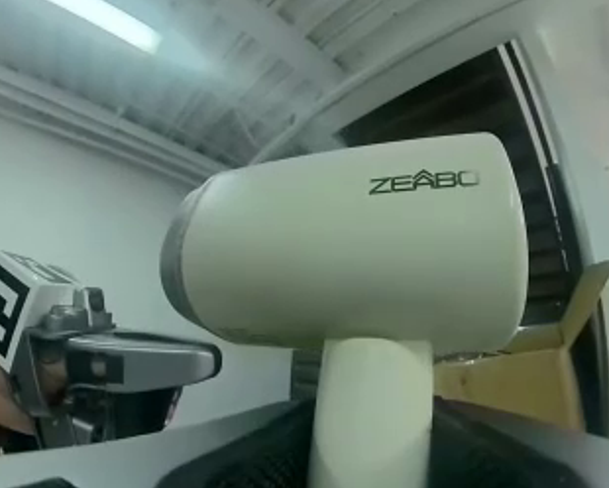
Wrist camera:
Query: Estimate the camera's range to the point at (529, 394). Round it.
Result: Roughly 2 ft.
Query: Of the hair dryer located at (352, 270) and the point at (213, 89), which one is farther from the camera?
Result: The point at (213, 89).
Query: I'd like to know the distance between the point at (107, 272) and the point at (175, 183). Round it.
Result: Roughly 3 ft.
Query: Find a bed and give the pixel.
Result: I can't answer that: there isn't a bed in the photo.
